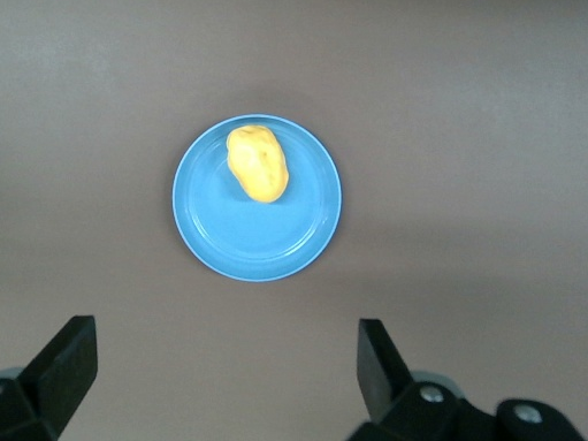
Pointing the fingers straight at the potato at (256, 159) calls for a shift of 0.9 centimetres right and 2.9 centimetres up.
To be level with the plate at (249, 240), the gripper must still advance 37.3 centimetres.
In the pointing direction, the distance still to close between the jaws and the potato at (256, 159) is 32.9 centimetres.
